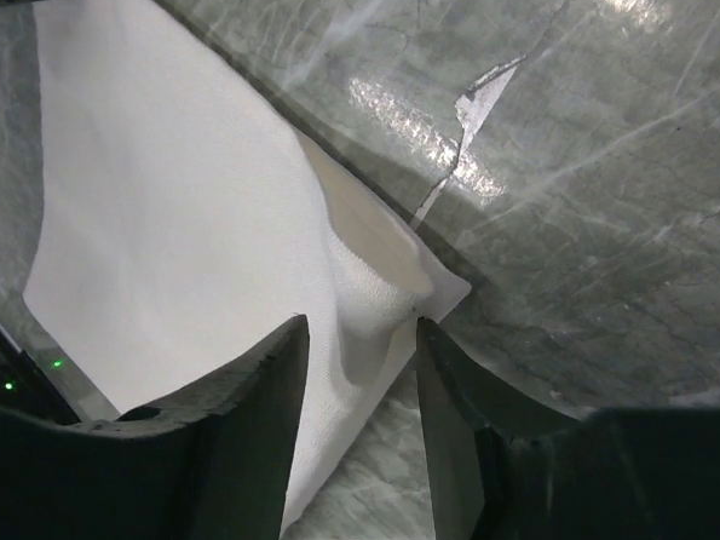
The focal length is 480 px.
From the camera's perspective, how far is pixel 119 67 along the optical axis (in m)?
0.220

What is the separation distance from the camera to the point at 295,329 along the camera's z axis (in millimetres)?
141

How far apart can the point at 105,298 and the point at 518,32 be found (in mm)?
289

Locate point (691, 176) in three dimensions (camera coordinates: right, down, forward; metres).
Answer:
(0.077, -0.022, 0.107)

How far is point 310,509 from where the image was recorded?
254 mm

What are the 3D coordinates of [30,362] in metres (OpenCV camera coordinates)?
(-0.310, 0.087, 0.455)

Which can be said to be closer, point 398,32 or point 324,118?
point 398,32

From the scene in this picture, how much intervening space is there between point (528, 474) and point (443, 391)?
5.3 centimetres

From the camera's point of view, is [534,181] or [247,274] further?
[247,274]

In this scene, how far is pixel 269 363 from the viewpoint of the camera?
0.355 feet

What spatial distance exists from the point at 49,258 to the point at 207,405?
0.327m

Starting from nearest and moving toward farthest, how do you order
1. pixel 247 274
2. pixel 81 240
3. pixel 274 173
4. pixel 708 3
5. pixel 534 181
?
pixel 708 3 → pixel 534 181 → pixel 274 173 → pixel 247 274 → pixel 81 240

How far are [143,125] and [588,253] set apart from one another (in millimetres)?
200

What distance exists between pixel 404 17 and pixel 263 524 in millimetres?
136

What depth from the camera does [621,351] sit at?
0.427 ft

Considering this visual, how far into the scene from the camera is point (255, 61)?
0.564 ft

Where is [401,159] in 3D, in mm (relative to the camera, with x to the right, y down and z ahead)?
(13, -35, 151)

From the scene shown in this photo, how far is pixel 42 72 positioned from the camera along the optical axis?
26.1cm

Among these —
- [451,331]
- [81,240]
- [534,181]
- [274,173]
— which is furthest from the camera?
[81,240]

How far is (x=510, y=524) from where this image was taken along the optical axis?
0.060 m

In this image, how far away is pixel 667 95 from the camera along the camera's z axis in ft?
0.344

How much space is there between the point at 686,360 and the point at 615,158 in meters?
0.056

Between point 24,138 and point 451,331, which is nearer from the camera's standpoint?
point 451,331
